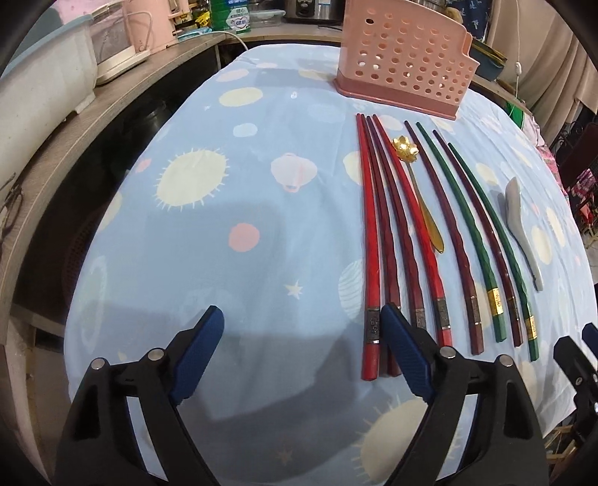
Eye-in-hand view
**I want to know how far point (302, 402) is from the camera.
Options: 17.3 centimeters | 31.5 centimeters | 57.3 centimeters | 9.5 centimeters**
9.5 centimeters

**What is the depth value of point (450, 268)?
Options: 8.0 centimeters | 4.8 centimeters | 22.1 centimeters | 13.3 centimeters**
13.3 centimeters

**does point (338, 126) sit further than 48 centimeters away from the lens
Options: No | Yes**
No

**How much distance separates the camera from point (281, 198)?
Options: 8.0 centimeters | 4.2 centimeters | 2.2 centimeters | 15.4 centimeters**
15.4 centimeters

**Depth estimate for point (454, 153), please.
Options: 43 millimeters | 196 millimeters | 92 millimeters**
196 millimeters

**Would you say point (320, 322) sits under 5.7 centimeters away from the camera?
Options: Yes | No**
No

